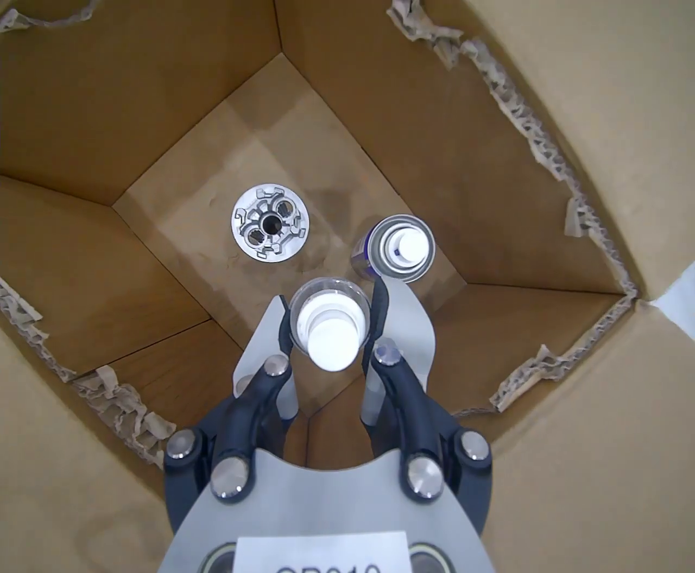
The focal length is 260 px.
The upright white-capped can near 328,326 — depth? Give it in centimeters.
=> 9 cm
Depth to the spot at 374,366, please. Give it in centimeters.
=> 9 cm
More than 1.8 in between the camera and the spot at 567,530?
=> Yes
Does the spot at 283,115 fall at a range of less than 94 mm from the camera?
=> No
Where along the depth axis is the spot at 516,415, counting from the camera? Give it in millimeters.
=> 124 mm
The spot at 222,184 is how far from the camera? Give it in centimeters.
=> 24 cm
